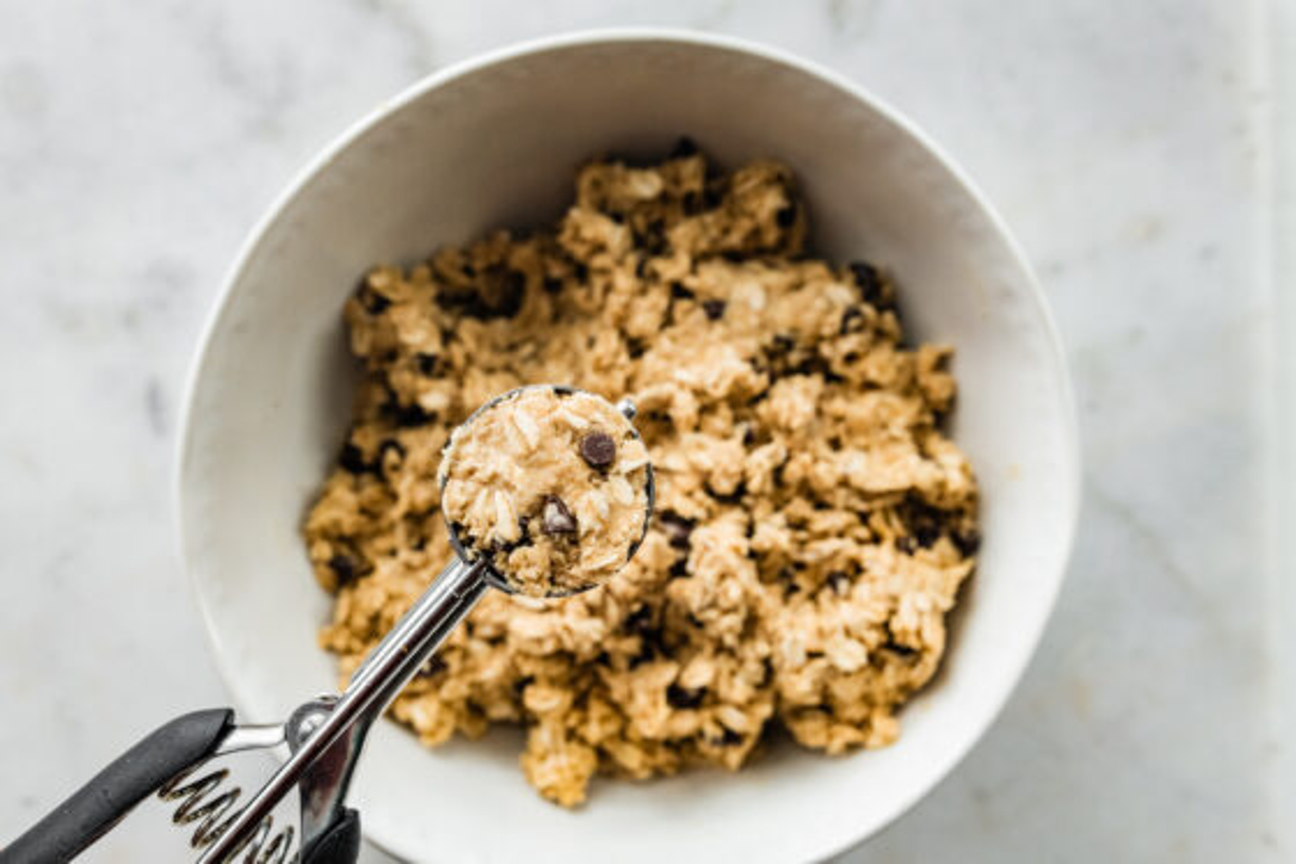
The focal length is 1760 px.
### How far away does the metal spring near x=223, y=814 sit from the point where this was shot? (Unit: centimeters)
Somewhere near 42.0 centimeters.

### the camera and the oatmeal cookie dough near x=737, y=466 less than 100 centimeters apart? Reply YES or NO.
YES

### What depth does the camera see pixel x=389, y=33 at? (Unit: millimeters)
Roughly 494 millimeters from the viewpoint.

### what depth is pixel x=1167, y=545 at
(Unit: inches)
Pixel x=1167, y=545 sits about 19.9 inches away.

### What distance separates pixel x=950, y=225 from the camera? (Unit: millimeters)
About 444 millimeters from the camera.

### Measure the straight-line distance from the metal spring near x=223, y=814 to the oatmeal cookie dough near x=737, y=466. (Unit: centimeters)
Roughly 15.1 centimeters in a straight line.

